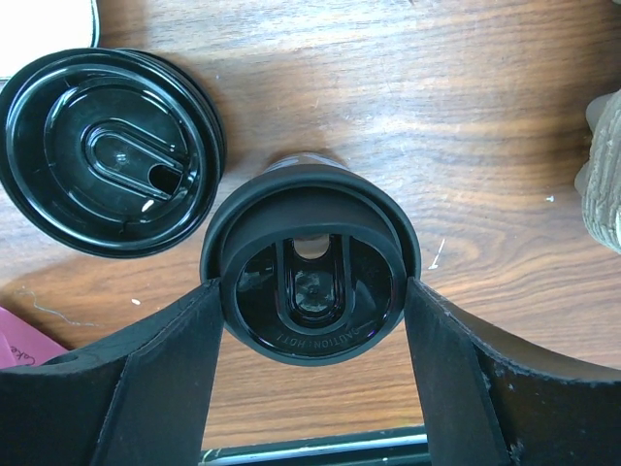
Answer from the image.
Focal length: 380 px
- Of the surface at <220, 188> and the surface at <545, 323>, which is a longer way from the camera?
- The surface at <545, 323>.
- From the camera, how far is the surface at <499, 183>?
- 24.7 centimetres.
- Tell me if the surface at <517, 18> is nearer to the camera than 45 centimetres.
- Yes.
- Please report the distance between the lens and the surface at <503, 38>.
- 21.0 centimetres.
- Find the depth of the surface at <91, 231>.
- 17.6 centimetres.
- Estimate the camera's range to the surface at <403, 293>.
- 13.9 centimetres.
